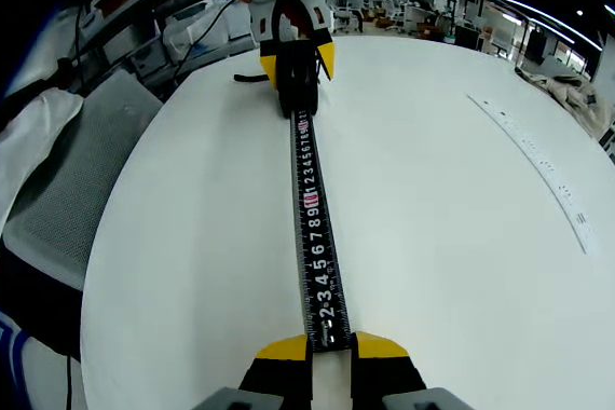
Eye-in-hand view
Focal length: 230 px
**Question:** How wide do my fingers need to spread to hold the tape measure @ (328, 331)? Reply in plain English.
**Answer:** A gripper closing on the tape measure @ (328, 331) needs an opening of about 2.3 centimeters.

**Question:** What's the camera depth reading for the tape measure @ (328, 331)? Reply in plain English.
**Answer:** The distance between the lens and the tape measure @ (328, 331) is 11.4 centimeters.

